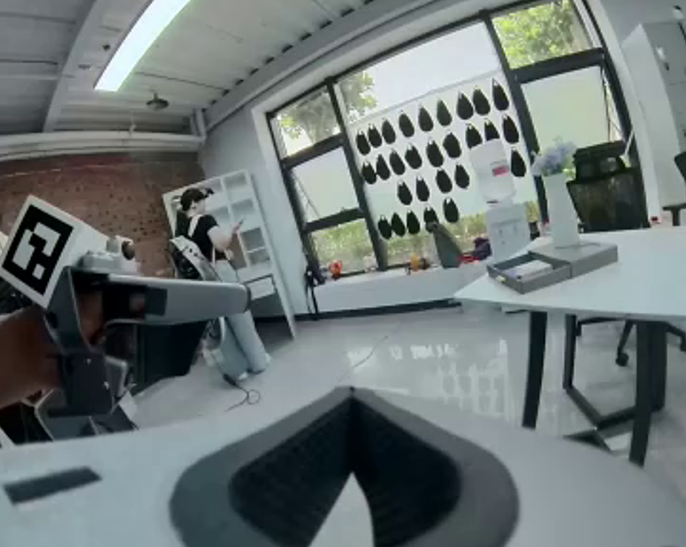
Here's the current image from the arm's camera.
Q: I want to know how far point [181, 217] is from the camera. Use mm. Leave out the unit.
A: 2250
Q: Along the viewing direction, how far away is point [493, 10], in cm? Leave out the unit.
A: 179.6
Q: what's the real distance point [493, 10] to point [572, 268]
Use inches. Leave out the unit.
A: 107.3
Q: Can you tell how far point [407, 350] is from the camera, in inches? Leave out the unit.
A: 83.2
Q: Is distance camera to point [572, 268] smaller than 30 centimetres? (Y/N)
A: N
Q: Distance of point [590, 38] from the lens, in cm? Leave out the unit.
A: 153.6
